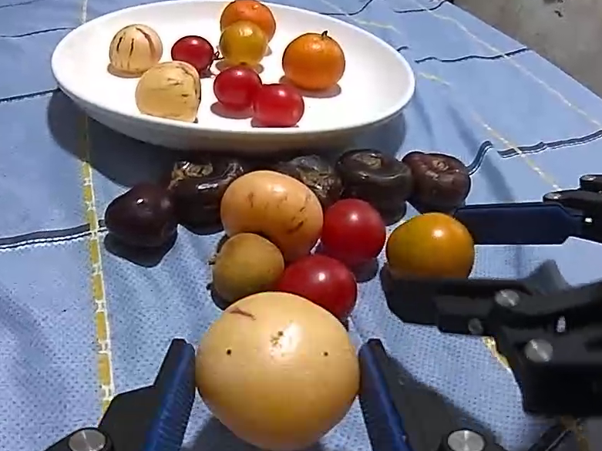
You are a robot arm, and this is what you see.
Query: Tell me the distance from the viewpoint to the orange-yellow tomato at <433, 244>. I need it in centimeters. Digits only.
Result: 18.8
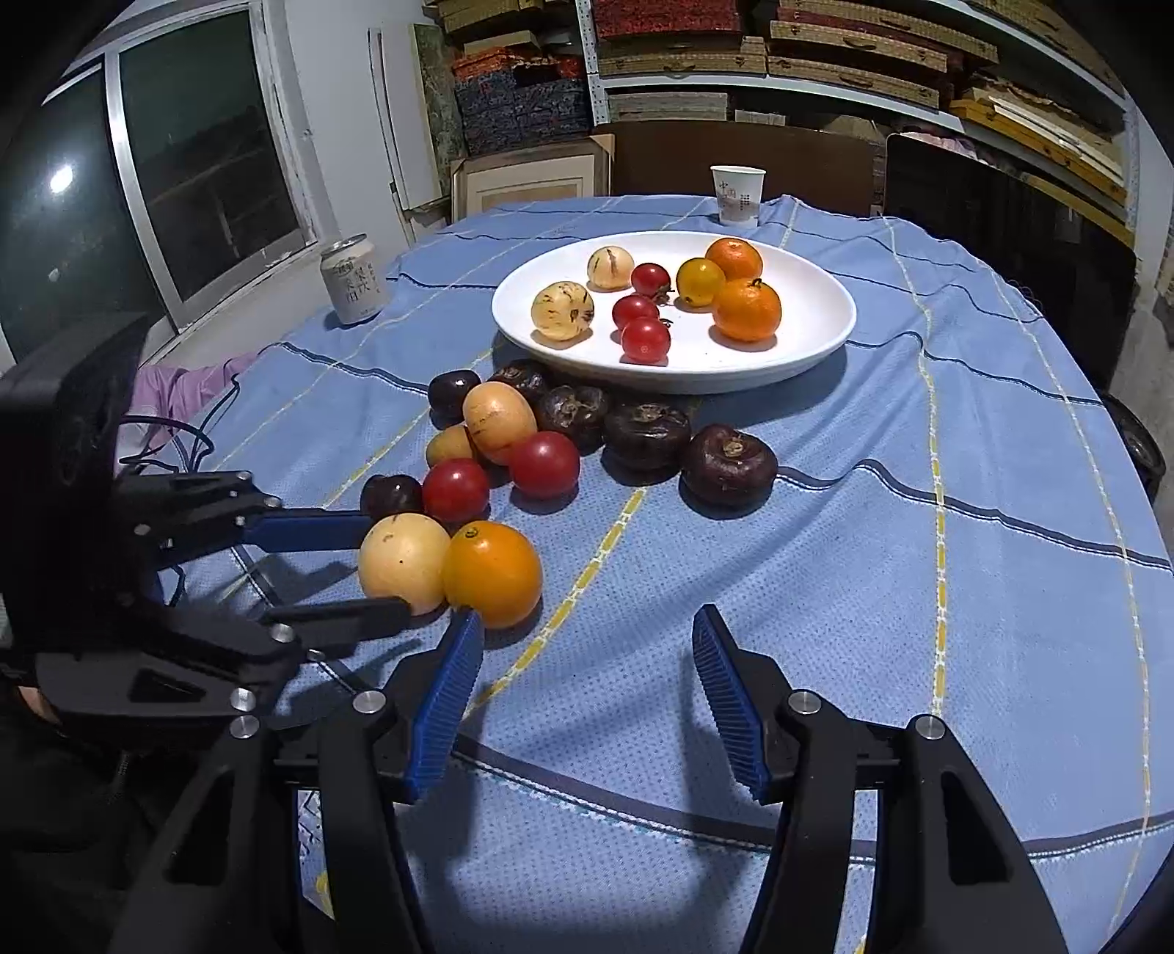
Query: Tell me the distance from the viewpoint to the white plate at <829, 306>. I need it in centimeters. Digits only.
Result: 27.2
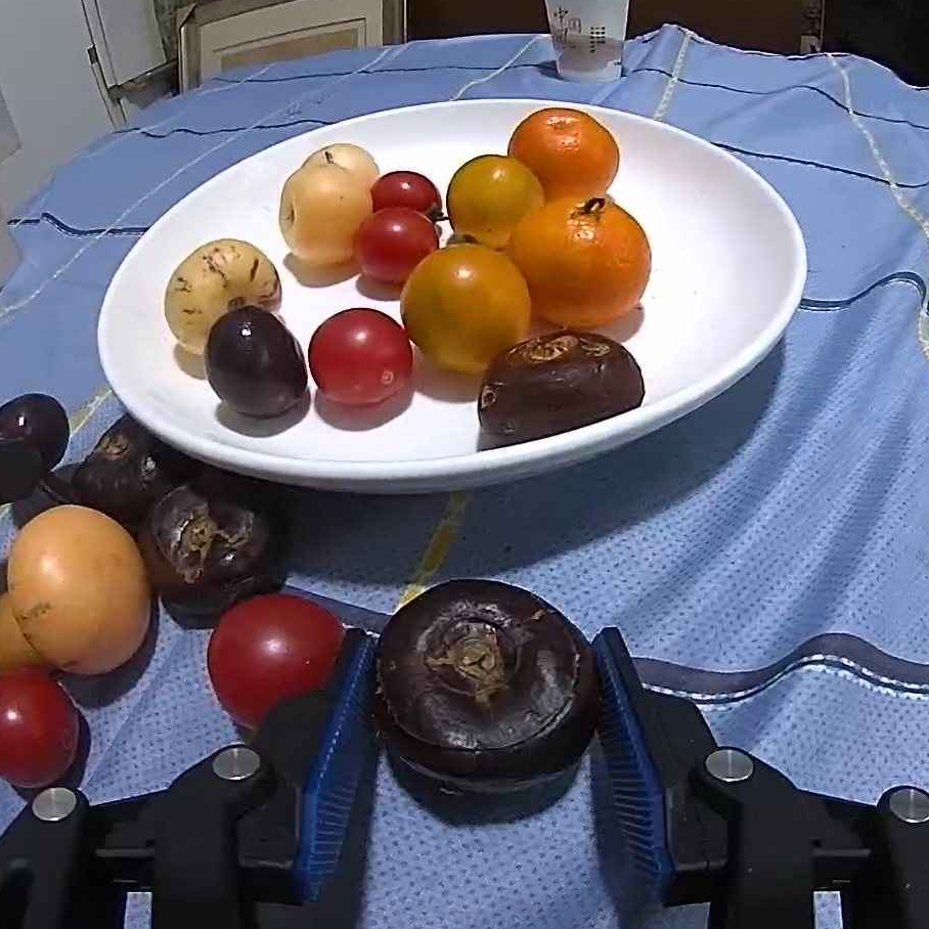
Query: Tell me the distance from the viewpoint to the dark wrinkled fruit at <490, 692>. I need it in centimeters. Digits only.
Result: 10.5
